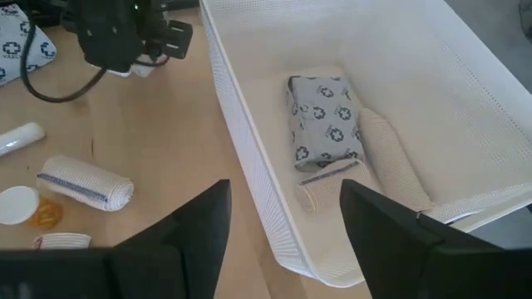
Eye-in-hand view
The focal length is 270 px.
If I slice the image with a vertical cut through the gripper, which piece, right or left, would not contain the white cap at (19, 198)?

right

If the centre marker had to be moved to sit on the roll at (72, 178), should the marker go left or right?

left

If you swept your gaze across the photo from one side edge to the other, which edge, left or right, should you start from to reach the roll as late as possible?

right

